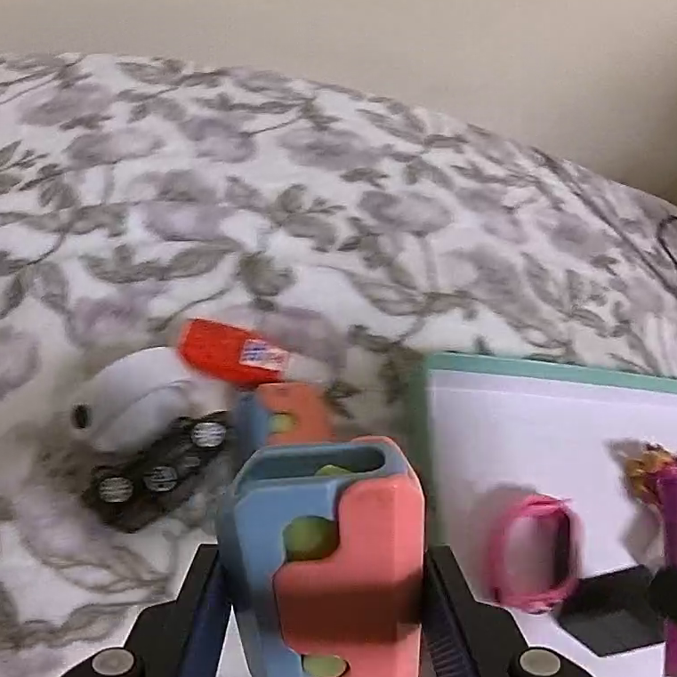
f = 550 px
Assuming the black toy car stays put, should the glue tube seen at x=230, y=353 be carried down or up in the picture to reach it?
down
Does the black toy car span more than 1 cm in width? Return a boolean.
true
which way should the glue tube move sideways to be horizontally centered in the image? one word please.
right
